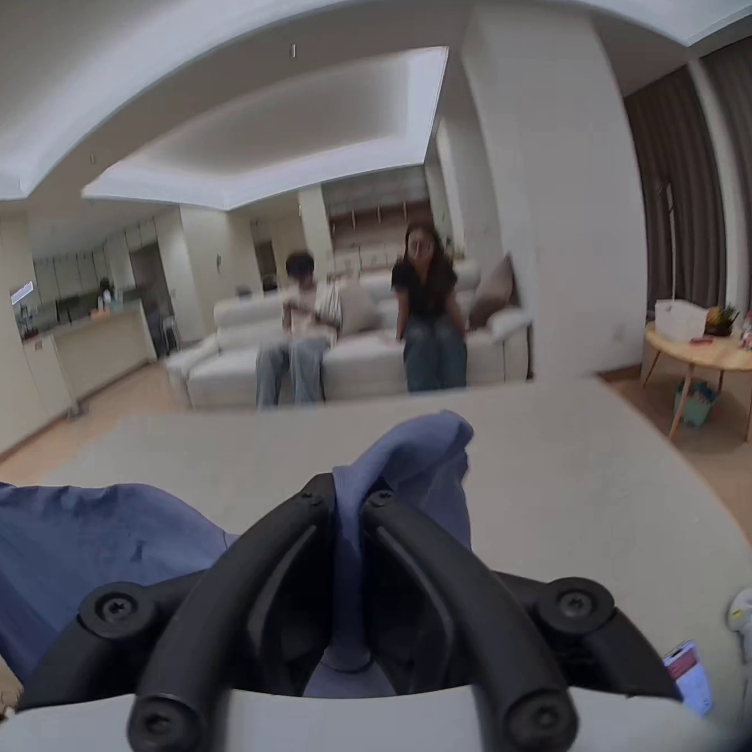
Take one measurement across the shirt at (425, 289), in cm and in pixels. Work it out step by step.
Actual span ≈ 34.9 cm
Edges: (392, 288), (450, 291)
Span in pixels = √((450 - 392)² + (291 - 288)²) = 58 px
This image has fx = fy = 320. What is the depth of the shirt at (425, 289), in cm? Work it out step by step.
Distance from the camera = focal length × actual span / span in pixels = 320 × 34.9 / 58 = 192.6 cm
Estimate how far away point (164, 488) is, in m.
0.74
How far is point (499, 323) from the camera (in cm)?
171.7
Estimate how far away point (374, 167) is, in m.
4.71
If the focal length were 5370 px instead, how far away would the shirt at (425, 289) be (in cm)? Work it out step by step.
Distance from the camera = focal length × actual span / span in pixels = 5370 × 34.9 / 58 = 3231.3 cm
